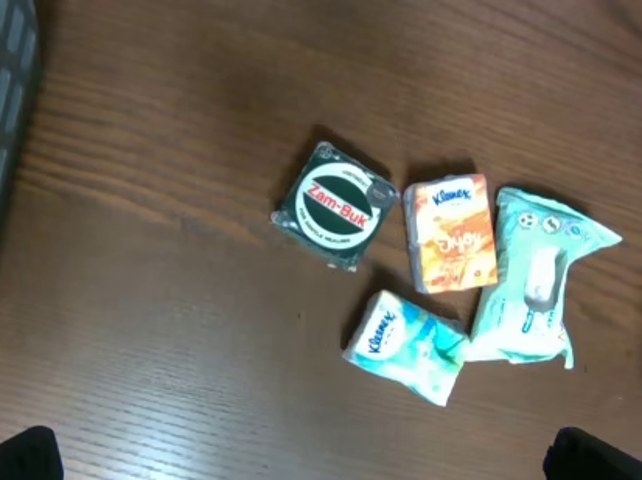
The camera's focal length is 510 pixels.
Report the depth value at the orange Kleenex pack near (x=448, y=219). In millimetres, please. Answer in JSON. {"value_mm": 328}
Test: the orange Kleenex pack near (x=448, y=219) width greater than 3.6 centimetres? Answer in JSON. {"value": true}
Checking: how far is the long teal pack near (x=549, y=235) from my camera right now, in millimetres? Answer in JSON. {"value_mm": 335}
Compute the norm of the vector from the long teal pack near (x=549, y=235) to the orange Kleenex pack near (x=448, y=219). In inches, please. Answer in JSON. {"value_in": 2.8}
